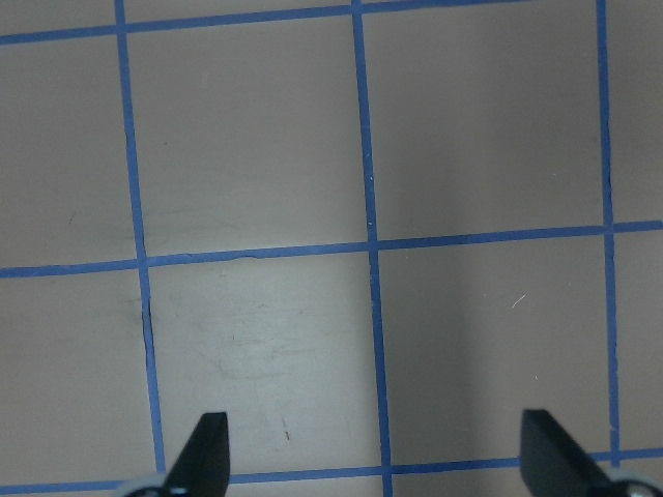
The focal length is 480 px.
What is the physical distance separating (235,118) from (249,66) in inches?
2.11

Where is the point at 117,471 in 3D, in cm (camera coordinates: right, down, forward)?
(-23.3, 24.0, 51.1)

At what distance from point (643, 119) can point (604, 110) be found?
0.041 m

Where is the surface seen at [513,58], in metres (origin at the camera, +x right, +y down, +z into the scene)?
(0.177, -0.190, 0.479)

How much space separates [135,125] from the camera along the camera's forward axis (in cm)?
48.9

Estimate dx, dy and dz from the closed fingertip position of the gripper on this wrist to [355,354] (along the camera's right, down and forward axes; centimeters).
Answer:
(0.9, 5.3, 33.9)

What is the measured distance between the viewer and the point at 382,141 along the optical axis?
1.595 feet

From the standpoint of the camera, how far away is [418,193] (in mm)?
488

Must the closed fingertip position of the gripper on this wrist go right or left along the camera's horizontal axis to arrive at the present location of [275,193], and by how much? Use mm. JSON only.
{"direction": "left", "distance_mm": 74}

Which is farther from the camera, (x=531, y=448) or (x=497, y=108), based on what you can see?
(x=497, y=108)

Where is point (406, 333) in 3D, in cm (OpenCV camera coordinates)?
(7.3, 8.9, 49.7)

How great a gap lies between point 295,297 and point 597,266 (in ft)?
1.019

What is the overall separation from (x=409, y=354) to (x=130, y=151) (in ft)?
1.168

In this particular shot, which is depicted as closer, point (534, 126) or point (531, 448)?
point (531, 448)

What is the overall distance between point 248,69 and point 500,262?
1.060ft

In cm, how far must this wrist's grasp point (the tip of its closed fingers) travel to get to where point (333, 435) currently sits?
37.1

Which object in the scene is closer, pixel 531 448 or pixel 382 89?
pixel 531 448

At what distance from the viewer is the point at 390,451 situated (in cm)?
50.4

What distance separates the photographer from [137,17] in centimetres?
48.3

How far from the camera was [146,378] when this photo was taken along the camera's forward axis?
1.654ft

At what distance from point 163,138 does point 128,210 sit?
0.083 meters

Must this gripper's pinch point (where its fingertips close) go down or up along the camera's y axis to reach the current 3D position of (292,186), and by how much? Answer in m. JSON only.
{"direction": "up", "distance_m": 0.121}

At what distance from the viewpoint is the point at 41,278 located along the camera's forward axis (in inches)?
19.69

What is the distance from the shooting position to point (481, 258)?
491 millimetres

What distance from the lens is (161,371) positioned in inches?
19.83
